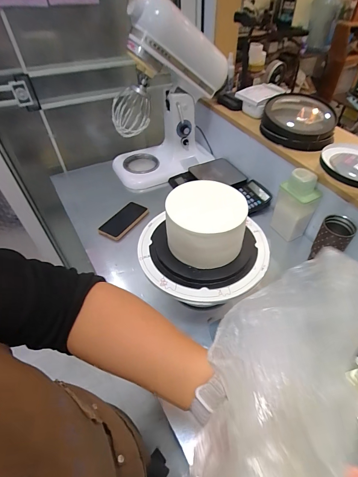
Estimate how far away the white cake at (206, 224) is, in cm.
55.7
